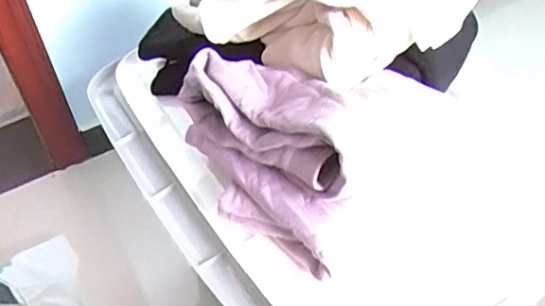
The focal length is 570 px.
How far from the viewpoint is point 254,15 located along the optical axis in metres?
0.669

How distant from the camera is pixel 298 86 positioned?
622 millimetres

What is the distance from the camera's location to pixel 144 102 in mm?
896

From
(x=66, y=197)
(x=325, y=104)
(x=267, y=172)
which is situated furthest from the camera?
(x=66, y=197)

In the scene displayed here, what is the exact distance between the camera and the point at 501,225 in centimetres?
65.8

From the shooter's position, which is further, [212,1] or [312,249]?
[212,1]

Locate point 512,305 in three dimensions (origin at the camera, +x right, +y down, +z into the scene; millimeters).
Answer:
(272, 173, 642)

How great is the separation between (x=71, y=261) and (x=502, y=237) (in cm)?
77.0

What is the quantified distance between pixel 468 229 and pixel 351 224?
0.502 ft

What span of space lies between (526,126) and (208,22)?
433 millimetres

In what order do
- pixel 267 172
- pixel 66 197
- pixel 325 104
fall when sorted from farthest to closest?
pixel 66 197 > pixel 267 172 > pixel 325 104

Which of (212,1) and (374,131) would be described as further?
(212,1)

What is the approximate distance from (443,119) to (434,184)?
0.083m

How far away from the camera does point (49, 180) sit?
50.59 inches

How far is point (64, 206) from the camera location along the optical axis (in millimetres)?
1252

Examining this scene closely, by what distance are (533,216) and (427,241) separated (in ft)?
0.516

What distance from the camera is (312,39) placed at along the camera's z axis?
0.655 metres

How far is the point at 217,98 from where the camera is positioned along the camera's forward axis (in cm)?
62.3

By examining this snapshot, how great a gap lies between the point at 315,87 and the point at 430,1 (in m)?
1.113

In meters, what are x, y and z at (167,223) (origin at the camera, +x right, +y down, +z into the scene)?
(-0.142, 0.096, 0.769)

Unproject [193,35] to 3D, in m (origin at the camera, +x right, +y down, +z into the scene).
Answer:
(-0.113, -0.168, 0.808)

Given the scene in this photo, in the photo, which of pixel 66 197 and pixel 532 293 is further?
pixel 66 197

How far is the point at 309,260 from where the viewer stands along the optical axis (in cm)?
61.3
